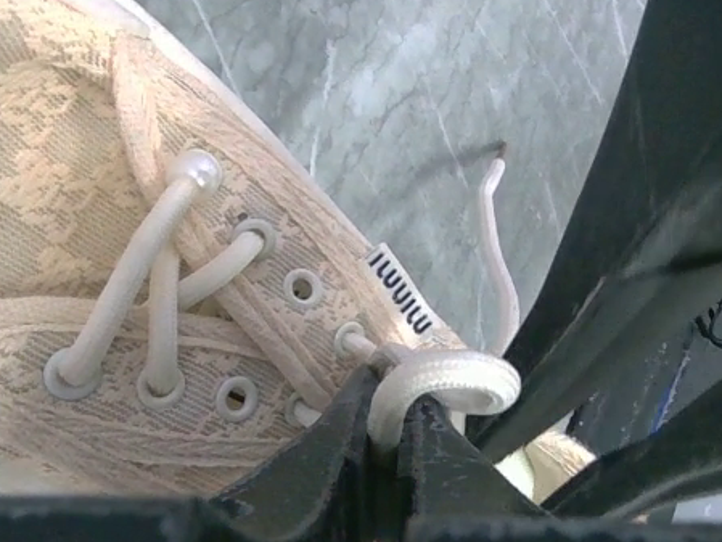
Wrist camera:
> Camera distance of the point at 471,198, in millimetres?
Depth: 262 millimetres.
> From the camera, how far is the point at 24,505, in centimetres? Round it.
4 centimetres or so.
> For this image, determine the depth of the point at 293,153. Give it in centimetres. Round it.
Depth: 21 centimetres.
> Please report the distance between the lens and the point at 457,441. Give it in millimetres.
I'd estimate 101 millimetres.
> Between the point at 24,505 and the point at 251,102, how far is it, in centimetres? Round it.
Estimated: 18 centimetres.
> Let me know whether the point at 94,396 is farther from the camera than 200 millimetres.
no
